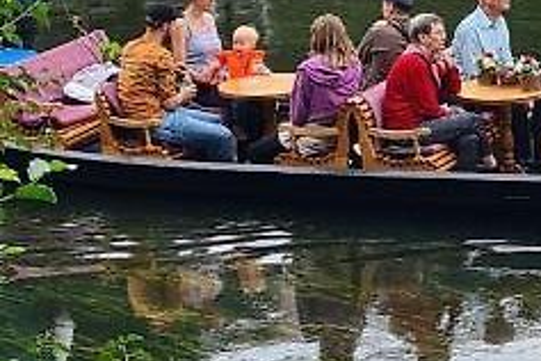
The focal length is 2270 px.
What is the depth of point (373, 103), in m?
13.711
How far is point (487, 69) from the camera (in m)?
14.141
